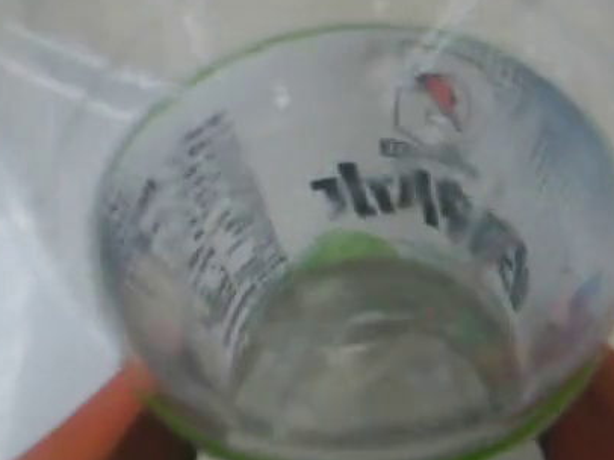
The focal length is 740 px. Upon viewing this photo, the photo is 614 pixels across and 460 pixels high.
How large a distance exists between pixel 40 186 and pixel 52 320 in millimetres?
53

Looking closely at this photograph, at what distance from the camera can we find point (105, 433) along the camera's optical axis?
3.61 inches

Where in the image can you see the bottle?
(366, 238)

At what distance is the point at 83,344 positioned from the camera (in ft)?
0.811

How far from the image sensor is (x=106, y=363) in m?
0.244

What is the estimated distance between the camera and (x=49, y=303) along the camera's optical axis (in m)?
0.254

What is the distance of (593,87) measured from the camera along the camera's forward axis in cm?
29.2

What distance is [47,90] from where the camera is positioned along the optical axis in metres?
0.298

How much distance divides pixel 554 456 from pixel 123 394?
0.064m

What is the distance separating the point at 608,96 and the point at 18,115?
22.9 centimetres

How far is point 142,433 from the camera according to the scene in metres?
0.098

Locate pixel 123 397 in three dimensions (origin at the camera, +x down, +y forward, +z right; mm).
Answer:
(22, 101, -24)

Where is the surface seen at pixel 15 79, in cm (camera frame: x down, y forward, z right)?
(-5.9, 30.1, -11.3)

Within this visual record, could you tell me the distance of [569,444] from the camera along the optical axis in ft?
0.349
